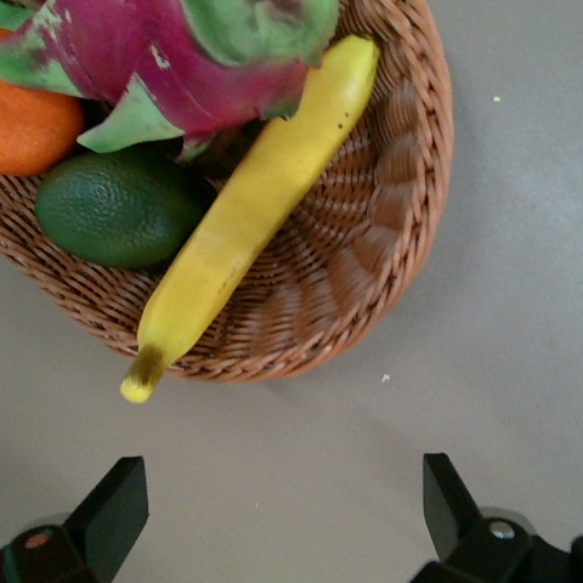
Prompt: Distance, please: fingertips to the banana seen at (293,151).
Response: 13.9 centimeters

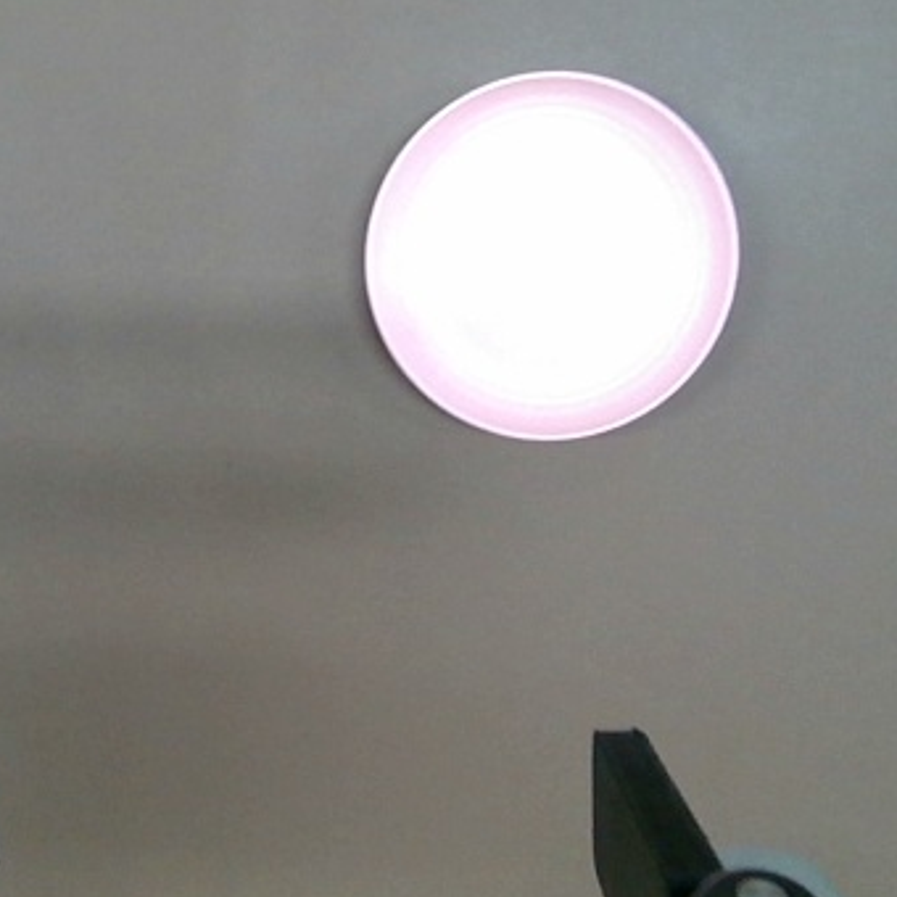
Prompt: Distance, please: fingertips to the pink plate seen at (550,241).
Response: 43.3 centimeters

